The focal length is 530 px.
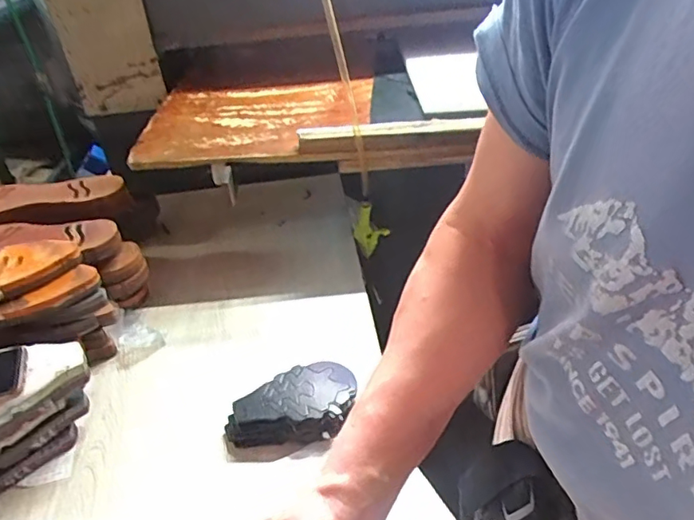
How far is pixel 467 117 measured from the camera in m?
0.830

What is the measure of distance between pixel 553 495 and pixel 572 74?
0.245m

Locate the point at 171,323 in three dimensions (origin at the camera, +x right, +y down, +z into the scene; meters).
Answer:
(-0.268, 0.097, 0.818)

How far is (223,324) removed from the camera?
2.677ft

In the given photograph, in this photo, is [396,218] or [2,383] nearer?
[2,383]

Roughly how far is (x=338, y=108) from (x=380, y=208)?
0.192 m

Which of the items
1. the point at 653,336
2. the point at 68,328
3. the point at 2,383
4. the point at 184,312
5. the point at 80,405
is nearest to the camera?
the point at 653,336

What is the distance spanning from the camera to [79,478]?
619mm

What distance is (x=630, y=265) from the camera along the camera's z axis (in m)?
0.214

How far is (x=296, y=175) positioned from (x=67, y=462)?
70.3 cm

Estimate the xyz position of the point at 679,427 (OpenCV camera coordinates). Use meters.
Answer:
(0.143, 0.072, 0.230)

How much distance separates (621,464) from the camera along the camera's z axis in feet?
0.890

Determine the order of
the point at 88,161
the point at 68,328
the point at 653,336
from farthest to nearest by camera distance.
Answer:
the point at 88,161, the point at 68,328, the point at 653,336

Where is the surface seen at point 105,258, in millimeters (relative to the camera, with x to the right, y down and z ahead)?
(-350, -2, 776)

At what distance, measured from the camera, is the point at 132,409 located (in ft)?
2.290

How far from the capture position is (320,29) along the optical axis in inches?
42.43

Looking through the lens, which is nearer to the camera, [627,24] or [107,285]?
[627,24]

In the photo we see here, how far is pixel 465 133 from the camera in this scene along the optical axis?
0.812 meters

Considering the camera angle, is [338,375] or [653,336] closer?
[653,336]

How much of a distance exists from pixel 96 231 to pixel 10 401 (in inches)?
12.96

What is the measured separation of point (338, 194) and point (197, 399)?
0.548 meters

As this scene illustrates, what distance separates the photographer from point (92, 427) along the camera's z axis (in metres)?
0.673

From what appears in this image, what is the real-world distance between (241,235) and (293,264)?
114 mm
